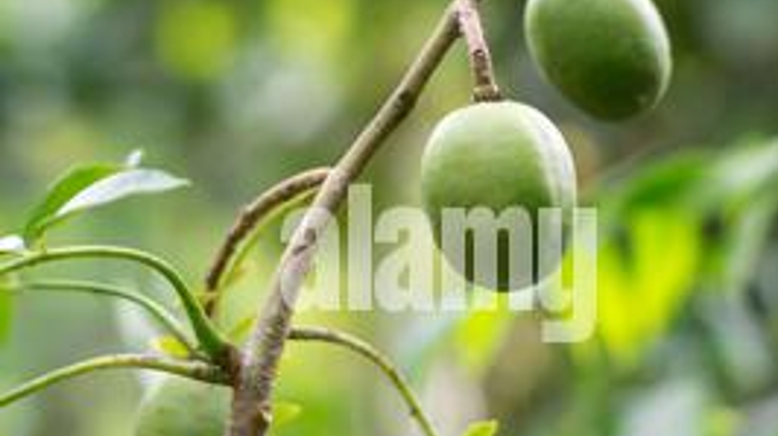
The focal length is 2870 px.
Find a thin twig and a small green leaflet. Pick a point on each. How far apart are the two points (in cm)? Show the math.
Thin twig: pixel (408, 399), depth ≈ 94.3 cm
Small green leaflet: pixel (95, 191), depth ≈ 89.5 cm
Difference in the image plane ≈ 11.7 cm
Depth difference = 94.3 - 89.5 = 4.8 cm
Total distance = √(difference in the image plane² + depth difference²) = √(11.7² + 4.8²) = 12.6 cm
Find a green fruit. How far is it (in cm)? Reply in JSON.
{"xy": [498, 194], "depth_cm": 89.4}
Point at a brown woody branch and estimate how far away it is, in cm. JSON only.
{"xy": [317, 223], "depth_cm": 87.9}
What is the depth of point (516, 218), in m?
0.90
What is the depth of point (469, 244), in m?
0.90
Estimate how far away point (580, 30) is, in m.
0.96
